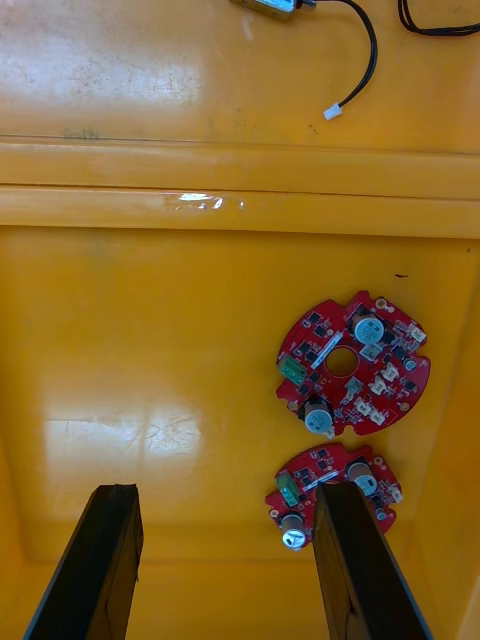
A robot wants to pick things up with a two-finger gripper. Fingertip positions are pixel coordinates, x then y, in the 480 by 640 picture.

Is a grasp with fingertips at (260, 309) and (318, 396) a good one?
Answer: No

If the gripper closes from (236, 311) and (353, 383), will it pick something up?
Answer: No

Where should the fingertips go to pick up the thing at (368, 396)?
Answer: [[336, 440], [438, 351]]

